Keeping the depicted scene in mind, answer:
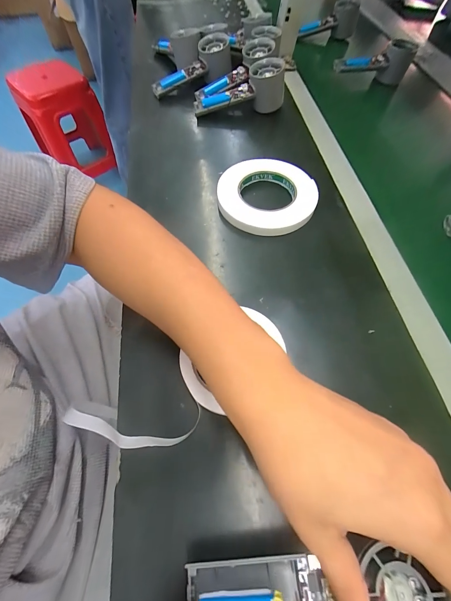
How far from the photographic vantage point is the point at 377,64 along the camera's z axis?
19.08 inches

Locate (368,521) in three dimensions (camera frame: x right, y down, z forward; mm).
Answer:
(69, 107, 123)

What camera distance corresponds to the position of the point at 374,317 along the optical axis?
27.4 centimetres

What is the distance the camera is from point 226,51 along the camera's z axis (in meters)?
0.448

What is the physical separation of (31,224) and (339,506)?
271 mm

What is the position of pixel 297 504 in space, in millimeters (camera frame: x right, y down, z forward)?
(39, 110, 137)

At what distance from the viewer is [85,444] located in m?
0.322

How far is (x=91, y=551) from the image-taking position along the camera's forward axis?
0.992 ft

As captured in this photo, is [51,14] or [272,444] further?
[51,14]

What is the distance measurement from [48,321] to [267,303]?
34.1 centimetres

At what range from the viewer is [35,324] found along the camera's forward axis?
0.383 metres

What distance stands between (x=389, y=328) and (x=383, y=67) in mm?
545

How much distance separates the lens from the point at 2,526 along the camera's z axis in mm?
213

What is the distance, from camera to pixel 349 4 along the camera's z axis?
577 mm

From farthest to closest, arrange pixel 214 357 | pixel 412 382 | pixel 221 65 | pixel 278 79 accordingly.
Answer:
pixel 221 65
pixel 278 79
pixel 412 382
pixel 214 357

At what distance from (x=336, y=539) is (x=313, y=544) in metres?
0.014

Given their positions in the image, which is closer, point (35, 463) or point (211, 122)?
point (35, 463)

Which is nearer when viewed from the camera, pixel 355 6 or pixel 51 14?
pixel 355 6

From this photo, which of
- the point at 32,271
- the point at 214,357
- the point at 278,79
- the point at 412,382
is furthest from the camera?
the point at 278,79

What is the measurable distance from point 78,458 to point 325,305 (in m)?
0.340

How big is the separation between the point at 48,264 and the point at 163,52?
0.594 m

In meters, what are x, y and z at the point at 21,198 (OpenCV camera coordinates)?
(-0.153, -0.077, 0.192)

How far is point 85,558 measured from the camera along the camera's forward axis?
29.7cm
